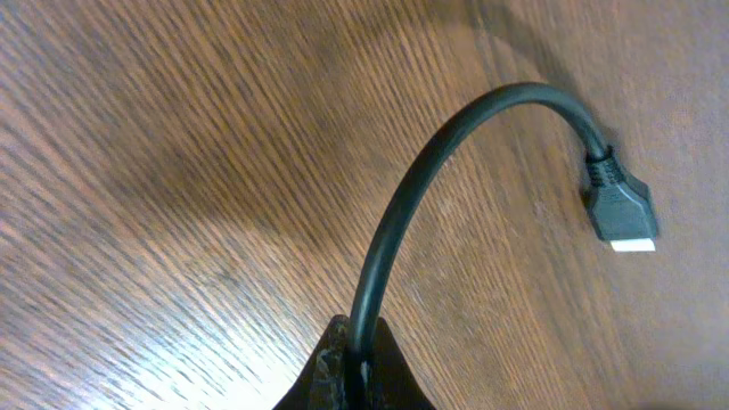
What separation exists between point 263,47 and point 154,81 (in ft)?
0.085

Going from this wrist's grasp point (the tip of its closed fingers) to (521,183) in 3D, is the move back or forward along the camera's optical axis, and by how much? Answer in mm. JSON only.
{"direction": "forward", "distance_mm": 37}

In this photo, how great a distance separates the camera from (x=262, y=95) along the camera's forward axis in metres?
0.091

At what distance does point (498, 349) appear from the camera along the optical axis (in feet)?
0.500

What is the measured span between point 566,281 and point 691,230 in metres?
0.087

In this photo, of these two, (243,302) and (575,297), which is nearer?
(243,302)

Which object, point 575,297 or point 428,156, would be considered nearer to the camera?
point 428,156

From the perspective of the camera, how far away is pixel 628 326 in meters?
0.188

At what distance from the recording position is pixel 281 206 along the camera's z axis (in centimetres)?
10.1

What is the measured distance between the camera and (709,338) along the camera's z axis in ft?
0.749

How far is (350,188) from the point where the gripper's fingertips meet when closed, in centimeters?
4.1

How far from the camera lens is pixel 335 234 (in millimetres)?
109

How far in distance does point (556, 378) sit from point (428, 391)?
0.244 ft

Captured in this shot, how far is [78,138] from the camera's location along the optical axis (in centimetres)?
7.9

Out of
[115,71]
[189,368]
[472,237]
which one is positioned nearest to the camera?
[115,71]

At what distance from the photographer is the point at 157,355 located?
9.9cm

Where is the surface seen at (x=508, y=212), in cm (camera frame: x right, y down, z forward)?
(5.2, 0.2, 13.4)

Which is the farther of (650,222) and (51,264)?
(650,222)

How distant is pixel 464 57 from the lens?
0.110 meters

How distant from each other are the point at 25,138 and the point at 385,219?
3.04 inches

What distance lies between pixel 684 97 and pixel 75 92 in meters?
0.213

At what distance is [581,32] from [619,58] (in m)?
0.023

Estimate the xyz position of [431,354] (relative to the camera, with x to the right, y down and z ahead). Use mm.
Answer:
(25, 56, 138)

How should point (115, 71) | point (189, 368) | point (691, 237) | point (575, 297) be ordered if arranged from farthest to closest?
1. point (691, 237)
2. point (575, 297)
3. point (189, 368)
4. point (115, 71)

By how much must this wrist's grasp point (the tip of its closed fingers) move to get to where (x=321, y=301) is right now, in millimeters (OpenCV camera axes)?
(-13, -5, 18)

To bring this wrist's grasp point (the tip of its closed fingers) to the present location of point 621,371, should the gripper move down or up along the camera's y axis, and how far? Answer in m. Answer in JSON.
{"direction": "down", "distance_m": 0.056}

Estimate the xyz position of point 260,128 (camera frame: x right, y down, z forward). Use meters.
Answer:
(-0.027, -0.020, 0.093)
